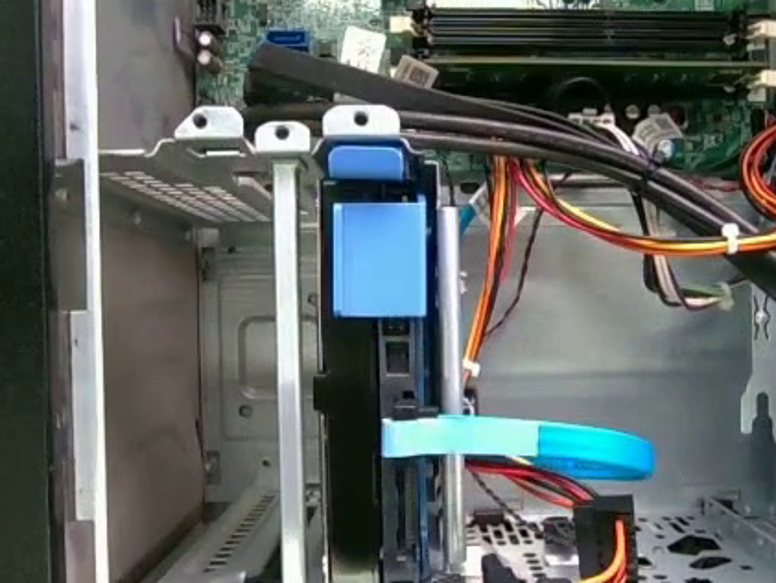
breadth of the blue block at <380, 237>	21 mm.
